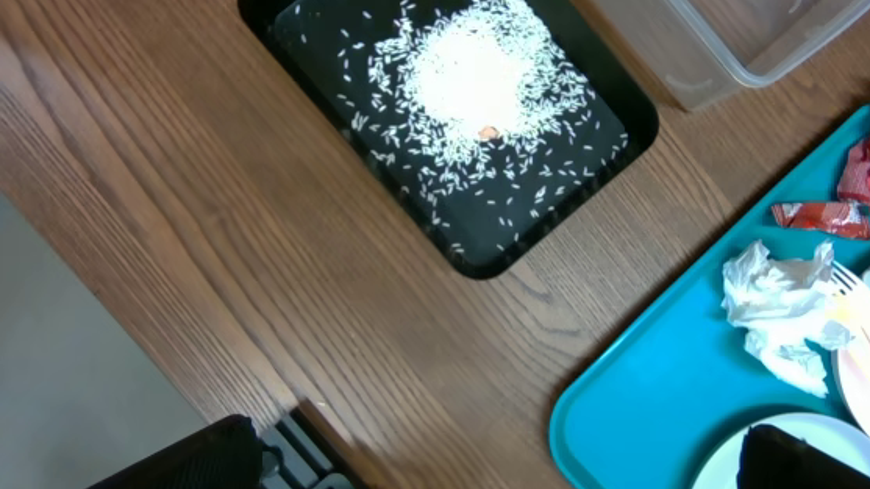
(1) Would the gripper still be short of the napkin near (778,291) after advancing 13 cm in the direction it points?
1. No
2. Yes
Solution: 2
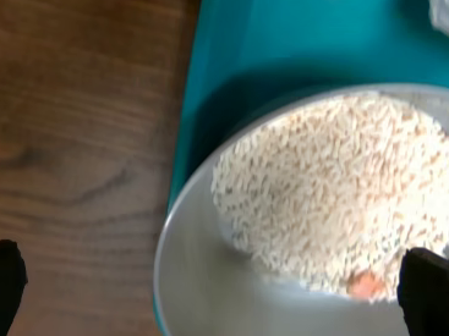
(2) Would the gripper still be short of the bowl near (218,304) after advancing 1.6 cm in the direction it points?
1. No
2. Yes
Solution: 2
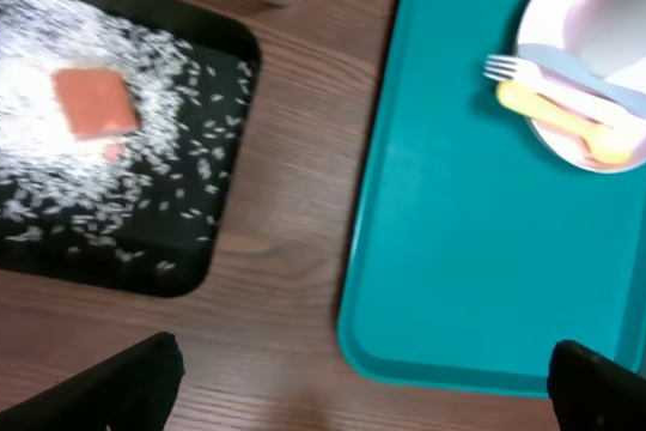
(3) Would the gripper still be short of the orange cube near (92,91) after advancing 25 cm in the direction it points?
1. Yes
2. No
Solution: 2
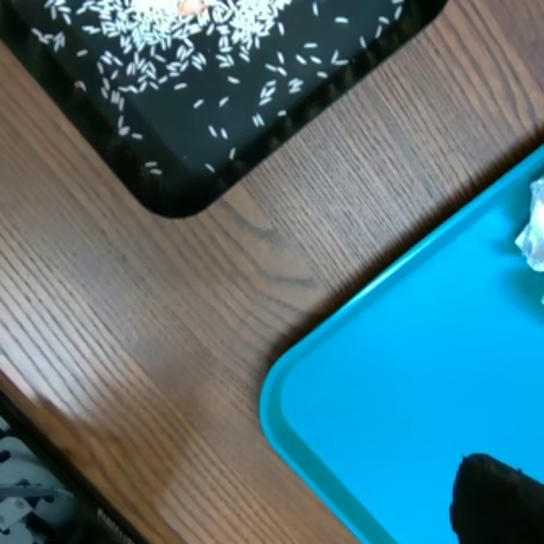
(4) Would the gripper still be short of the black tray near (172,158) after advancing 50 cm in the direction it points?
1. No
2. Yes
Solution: 1
